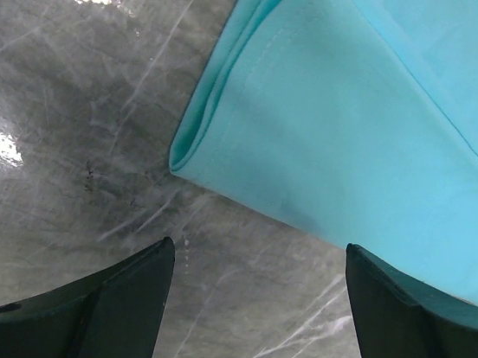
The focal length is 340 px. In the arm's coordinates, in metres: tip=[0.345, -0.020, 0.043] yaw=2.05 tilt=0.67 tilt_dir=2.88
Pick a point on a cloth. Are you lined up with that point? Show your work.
Cloth: pixel (380, 124)
Where the gripper would land if lowered vertically: (232, 222)
Offset right in the image ≈ 0.087 m
Offset up in the image ≈ 0.045 m
Image right, in the arm's axes = (cos(yaw), sin(yaw)) = (cos(2.05), sin(2.05)) = (-0.461, 0.887)
Image up, in the arm's axes = (-sin(yaw), cos(yaw)) = (-0.887, -0.461)
Move = offset right · image right + offset up · image up = 0.087 · (-0.461, 0.887) + 0.045 · (-0.887, -0.461) = (-0.080, 0.056) m
Goal = tip + move = (0.345, -0.020) + (-0.080, 0.056) = (0.265, 0.036) m
Distance to move = √((-0.080)² + 0.056²) = 0.098 m
Lined up (within 0.02 m)? 0.098 ≥ 0.02, so no
